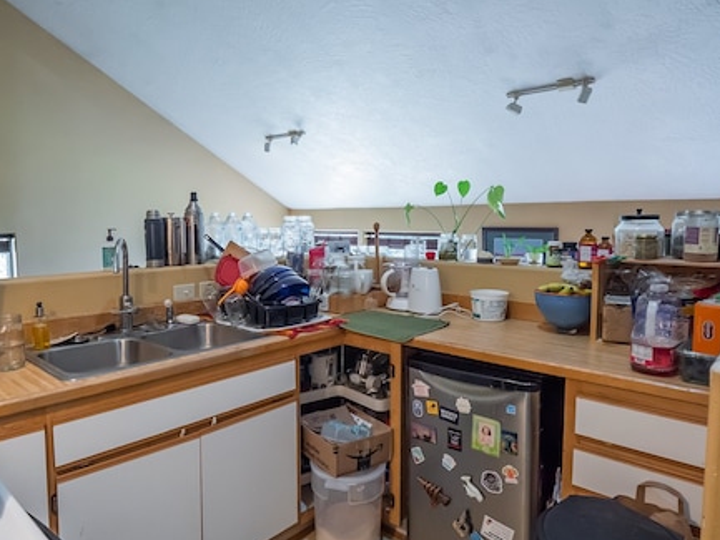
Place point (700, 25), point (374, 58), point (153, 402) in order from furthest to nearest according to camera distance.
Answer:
1. point (374, 58)
2. point (700, 25)
3. point (153, 402)

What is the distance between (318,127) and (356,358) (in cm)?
294

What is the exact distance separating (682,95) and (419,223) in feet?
10.3

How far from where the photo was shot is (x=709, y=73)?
3.10m

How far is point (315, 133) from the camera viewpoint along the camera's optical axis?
15.9 feet

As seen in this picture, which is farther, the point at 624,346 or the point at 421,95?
the point at 421,95

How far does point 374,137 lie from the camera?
184 inches

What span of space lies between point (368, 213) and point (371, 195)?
49 cm

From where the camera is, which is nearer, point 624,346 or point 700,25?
point 624,346

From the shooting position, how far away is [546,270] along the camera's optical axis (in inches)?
87.9

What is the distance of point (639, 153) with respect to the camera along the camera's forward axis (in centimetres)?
409

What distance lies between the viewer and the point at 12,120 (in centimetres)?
388

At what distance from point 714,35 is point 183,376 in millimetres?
3113

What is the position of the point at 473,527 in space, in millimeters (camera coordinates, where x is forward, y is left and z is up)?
(1759, -371, -859)

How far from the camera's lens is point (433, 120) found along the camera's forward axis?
4.21 meters

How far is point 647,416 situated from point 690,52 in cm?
243

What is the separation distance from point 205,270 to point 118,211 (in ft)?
9.66

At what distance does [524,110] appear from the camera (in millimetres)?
3852

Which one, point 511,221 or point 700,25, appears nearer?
point 700,25

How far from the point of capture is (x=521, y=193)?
5.15 meters

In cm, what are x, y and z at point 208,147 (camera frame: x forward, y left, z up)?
(545, 166, 135)

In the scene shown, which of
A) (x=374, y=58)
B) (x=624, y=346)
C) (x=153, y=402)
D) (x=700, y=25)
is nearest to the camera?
(x=153, y=402)

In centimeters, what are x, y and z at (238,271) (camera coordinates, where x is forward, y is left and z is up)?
(222, 54, -1)
